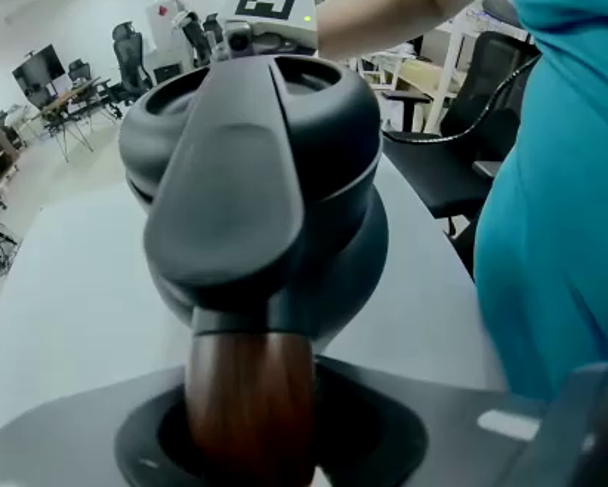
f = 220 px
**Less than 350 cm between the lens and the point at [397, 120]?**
yes

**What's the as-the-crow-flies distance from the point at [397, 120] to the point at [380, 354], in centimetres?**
~204.7 cm

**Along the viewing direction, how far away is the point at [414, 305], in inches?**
~11.2 in

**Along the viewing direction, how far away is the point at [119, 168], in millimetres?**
~1676 mm

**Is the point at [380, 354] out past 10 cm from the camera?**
yes

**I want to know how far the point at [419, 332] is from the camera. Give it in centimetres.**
~26.3 cm

